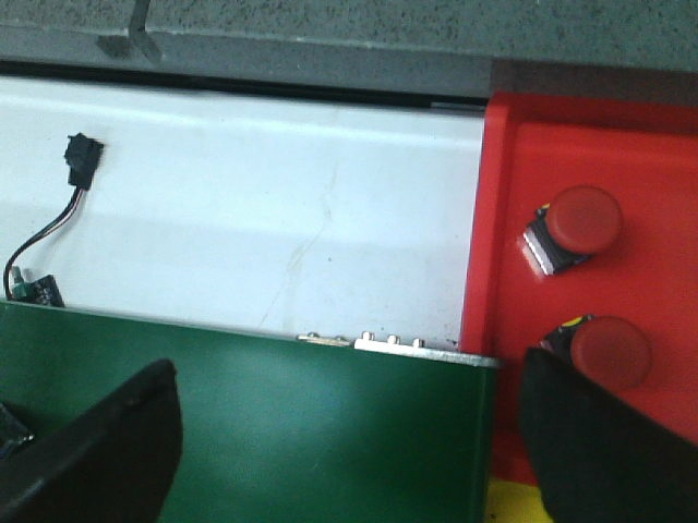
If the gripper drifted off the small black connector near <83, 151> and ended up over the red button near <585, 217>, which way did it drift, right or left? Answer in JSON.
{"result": "right"}
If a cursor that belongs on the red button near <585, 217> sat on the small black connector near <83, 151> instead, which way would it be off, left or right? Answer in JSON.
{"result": "left"}
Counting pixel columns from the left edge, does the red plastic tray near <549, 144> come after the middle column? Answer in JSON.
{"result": "yes"}
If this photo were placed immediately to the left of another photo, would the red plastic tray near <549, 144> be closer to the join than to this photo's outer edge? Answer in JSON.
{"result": "yes"}
